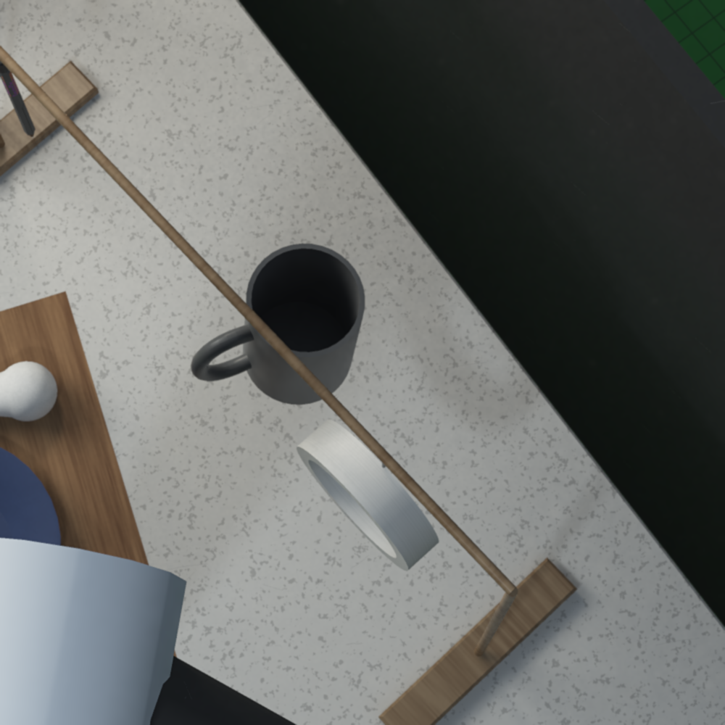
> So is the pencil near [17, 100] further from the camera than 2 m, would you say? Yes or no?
No.
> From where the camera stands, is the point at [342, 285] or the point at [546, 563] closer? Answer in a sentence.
Of the point at [546, 563] and the point at [342, 285], the one nearer the lens is the point at [342, 285].
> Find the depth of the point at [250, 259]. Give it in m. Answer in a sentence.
The point at [250, 259] appears at a camera distance of 1.52 m.
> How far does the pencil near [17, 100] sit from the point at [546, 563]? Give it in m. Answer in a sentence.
Going straight from the point at [546, 563] to the pencil near [17, 100] covers 0.48 m.
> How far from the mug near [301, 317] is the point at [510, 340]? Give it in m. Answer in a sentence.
Taking depth into account, the point at [510, 340] and the mug near [301, 317] are 0.85 m apart.
